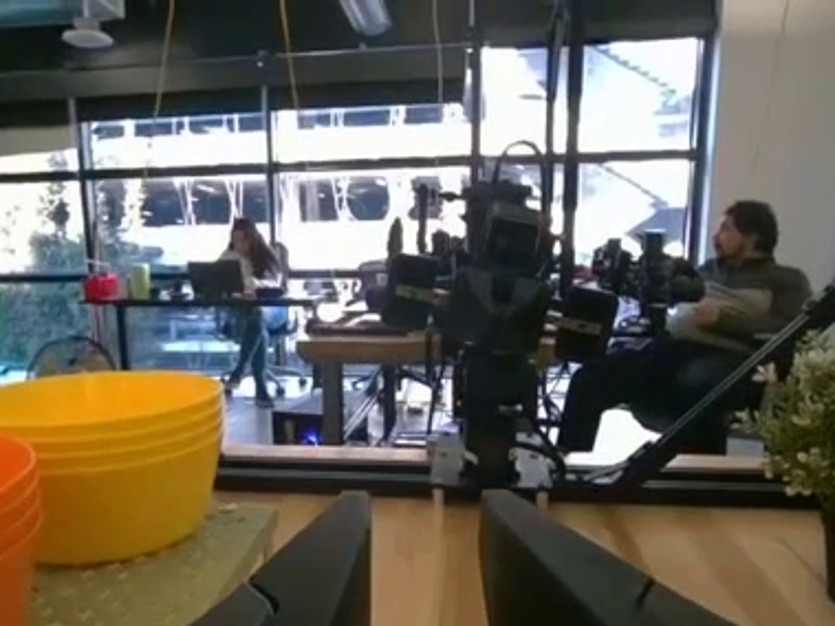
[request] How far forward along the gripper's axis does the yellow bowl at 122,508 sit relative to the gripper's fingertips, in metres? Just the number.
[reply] 0.166
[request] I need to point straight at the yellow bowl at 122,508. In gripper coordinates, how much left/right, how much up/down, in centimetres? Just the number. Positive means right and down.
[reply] -11.1, 8.6
